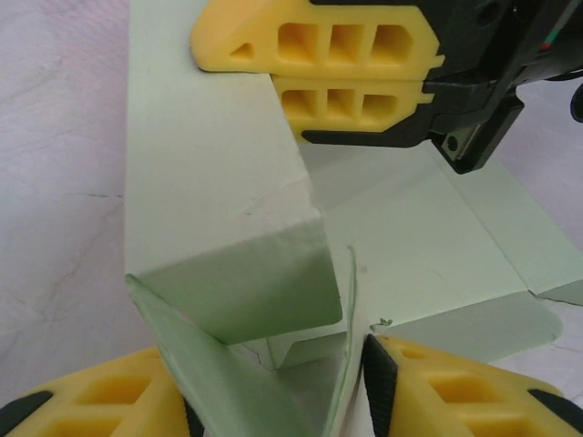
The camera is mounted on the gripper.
Camera-to-paper box near (x=219, y=182) range?
[1] 3.5 cm [2] 7.4 cm
-> 2
Point (x=519, y=234): how much farther than point (x=565, y=35)?
[1] 23.7 cm [2] 11.0 cm
-> 2
Guess how far point (x=14, y=381) is from the lens.
[1] 13.3 cm [2] 6.9 cm [3] 25.5 cm
-> 1
Say the depth of point (x=286, y=324).
[1] 8.6 cm [2] 13.5 cm
-> 1
